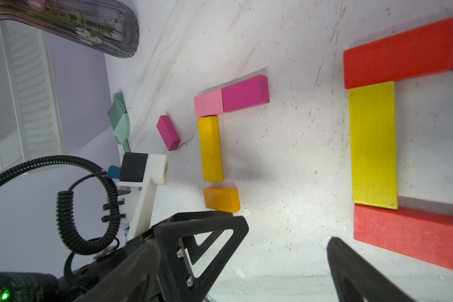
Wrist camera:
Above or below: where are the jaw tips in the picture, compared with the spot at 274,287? Above
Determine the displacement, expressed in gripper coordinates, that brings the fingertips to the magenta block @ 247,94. 0.005 metres to the right, then 0.047 metres up, then 0.148 metres forward
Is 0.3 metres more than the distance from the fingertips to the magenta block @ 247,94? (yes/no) Yes
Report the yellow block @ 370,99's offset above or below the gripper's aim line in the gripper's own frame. 0.058 metres up
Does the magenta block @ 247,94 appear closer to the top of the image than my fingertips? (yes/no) Yes
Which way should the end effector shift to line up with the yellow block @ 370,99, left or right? Right
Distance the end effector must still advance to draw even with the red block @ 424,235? Around 0.025 metres
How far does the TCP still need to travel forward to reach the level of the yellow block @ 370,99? Around 0.076 metres
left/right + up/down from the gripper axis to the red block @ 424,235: 0.129 metres to the right, then 0.020 metres down
